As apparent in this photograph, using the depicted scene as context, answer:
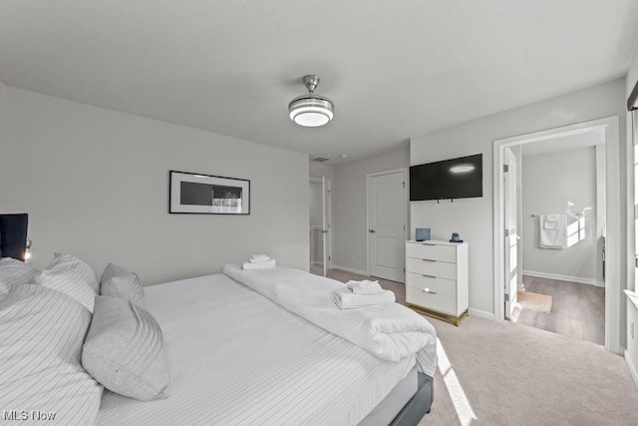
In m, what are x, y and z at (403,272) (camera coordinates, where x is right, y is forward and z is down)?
(1.52, 4.53, 1.08)

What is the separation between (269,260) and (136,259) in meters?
1.60

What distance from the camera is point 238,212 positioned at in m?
3.72

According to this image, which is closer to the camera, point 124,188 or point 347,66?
point 347,66

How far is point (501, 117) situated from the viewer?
2873mm

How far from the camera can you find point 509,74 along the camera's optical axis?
212 centimetres

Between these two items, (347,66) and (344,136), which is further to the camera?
(344,136)

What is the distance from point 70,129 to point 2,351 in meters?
2.80

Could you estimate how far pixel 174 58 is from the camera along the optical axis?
1898 millimetres

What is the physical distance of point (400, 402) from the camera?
49.9 inches

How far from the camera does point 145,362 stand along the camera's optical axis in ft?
2.85

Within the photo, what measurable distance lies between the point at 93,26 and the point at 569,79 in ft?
12.0

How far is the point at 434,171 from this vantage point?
11.2 feet

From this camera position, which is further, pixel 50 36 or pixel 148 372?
pixel 50 36

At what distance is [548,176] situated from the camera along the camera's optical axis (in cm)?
482

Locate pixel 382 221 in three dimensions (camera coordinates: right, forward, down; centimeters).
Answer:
(122, 486, 17)

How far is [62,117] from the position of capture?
2.50 m

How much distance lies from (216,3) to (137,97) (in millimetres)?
1629

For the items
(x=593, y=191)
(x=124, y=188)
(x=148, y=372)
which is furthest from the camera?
(x=593, y=191)

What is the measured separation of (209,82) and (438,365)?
3.12 m

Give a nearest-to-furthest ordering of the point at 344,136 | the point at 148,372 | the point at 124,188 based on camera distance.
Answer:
1. the point at 148,372
2. the point at 124,188
3. the point at 344,136

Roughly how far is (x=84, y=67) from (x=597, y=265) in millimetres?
7386

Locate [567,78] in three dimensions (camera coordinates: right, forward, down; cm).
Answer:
(216, 219, -117)
